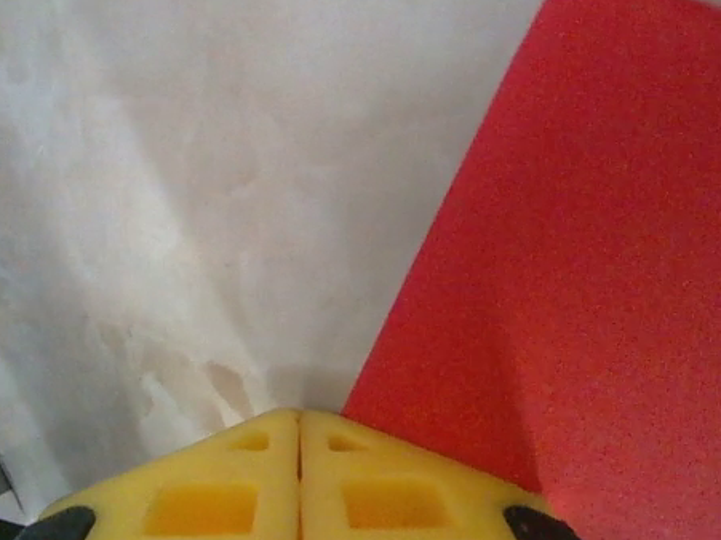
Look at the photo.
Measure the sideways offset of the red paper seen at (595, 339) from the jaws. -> Taken left-right from the claw, the red paper is located 28 millimetres to the right.
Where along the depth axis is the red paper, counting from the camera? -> In this image, the depth of the red paper is roughly 61 millimetres.
